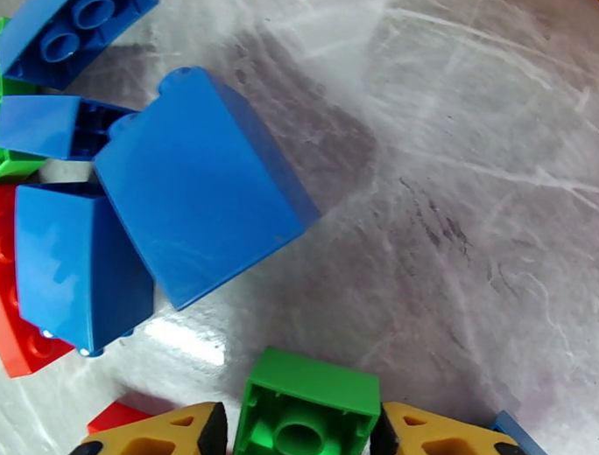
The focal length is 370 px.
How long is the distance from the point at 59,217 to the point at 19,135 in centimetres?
2.9

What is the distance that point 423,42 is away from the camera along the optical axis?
0.278 feet

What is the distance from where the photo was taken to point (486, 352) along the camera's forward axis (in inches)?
3.58

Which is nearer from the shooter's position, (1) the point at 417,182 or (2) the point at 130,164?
(2) the point at 130,164

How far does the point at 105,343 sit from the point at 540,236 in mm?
119

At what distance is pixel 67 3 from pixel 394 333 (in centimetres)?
13.4

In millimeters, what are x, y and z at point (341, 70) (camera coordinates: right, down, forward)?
(11, -41, 89)

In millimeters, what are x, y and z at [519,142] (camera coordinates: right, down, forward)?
(59, -23, 83)

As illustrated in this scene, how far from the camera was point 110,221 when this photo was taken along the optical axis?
79 millimetres

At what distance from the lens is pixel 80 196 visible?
7.2 cm

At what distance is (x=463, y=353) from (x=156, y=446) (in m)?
0.08

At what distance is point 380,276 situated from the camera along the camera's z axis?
0.09 m

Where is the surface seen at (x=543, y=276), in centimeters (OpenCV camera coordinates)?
(6.9, 1.4, 8.6)

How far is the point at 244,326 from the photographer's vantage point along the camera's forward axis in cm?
10.2

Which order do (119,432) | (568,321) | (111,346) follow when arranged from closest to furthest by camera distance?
(119,432) < (568,321) < (111,346)

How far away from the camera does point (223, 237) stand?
0.218ft

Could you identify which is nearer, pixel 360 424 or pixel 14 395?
pixel 360 424

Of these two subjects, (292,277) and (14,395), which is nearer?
(292,277)

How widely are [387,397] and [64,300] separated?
9.2 cm

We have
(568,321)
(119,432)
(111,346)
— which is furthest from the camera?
(111,346)

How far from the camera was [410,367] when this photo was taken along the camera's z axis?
95 mm

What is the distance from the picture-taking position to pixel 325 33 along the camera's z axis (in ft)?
0.29

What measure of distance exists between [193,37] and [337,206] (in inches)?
2.55
